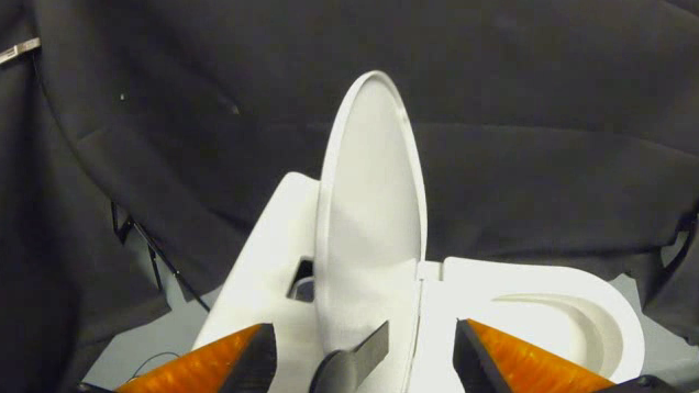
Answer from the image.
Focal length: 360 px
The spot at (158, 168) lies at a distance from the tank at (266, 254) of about 52 cm.
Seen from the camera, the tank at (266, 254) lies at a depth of 45 cm.
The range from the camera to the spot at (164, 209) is 86 cm.
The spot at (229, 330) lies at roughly 35 cm from the camera.
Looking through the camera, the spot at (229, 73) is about 61 cm away.
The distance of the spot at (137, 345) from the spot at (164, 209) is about 60 cm.
